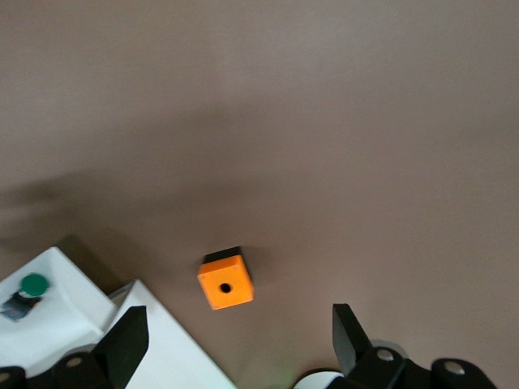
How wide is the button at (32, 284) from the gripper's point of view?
0.038 m.

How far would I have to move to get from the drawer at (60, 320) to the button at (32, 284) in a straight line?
0.091 m.

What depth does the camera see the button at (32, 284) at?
0.491 m.

